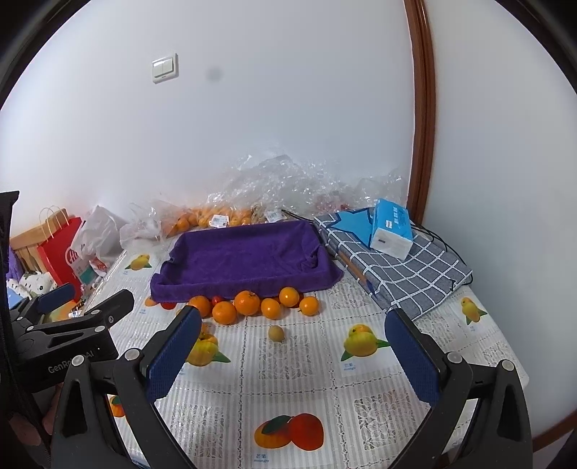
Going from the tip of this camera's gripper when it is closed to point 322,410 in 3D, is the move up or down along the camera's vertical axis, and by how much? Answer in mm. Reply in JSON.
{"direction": "down", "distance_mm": 169}

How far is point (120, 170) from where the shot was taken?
583mm

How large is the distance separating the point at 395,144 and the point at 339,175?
0.23m

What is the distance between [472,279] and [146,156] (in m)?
1.01

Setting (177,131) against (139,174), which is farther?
(139,174)

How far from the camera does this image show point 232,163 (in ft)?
2.06

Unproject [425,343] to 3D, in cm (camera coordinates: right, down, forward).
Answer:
(5.6, 4.1, 7.5)

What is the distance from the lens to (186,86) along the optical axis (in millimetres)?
479

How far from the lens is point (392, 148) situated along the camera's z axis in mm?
627

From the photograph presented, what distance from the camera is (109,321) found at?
0.10 meters

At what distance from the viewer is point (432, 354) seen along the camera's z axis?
0.07 metres

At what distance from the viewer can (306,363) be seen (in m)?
0.28

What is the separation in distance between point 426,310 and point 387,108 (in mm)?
598

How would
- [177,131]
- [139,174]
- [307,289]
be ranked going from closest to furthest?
[307,289]
[177,131]
[139,174]

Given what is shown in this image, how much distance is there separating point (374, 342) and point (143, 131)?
83.2 cm

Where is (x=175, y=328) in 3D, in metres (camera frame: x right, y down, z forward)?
(-0.052, 0.037, 0.084)

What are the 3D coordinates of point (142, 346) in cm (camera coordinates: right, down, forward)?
(-25.7, 17.2, 28.8)

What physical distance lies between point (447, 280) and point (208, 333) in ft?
1.48

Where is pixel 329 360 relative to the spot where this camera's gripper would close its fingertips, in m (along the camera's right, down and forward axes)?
(0.050, 0.127, 0.153)

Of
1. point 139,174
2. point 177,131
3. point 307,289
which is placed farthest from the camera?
point 139,174

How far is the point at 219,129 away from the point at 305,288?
0.52 meters

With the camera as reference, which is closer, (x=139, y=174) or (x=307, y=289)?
(x=307, y=289)

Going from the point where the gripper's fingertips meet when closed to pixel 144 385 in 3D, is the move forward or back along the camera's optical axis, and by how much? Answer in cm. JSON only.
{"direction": "back", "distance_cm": 7.6}

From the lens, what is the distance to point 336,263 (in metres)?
0.47

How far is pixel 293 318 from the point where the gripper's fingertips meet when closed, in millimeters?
241

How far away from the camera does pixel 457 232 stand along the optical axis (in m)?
0.54

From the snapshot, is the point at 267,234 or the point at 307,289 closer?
the point at 307,289
